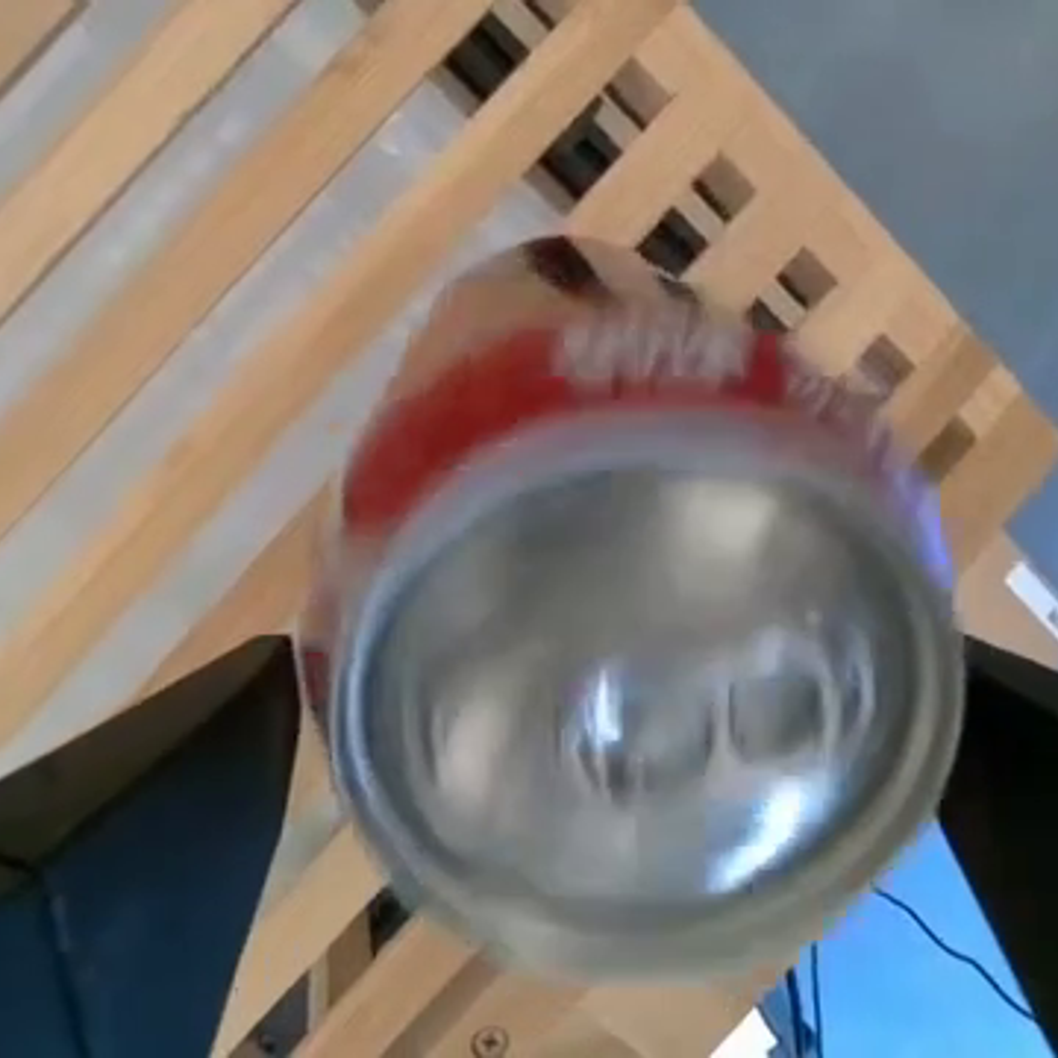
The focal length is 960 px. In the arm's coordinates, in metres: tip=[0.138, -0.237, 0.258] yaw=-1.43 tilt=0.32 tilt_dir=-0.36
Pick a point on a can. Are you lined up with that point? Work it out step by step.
Can: pixel (630, 645)
Going straight down, the gripper lands at: (610, 692)
Offset right in the picture ≈ -0.003 m
Offset up in the picture ≈ 0.009 m
Picture right, in the arm's axes = (cos(yaw), sin(yaw)) = (cos(-1.43), sin(-1.43)) = (0.140, -0.990)
Picture up, in the arm's axes = (-sin(yaw), cos(yaw)) = (0.990, 0.140)
Move = offset right · picture right + offset up · picture up = -0.003 · (0.140, -0.990) + 0.009 · (0.990, 0.140) = (0.008, 0.004) m
New position = tip + move = (0.138, -0.237) + (0.008, 0.004) = (0.146, -0.233) m
Length of the move = √(0.008² + 0.004²) = 0.009 m
Lined up (within 0.02 m)? 0.009 < 0.02, so yes
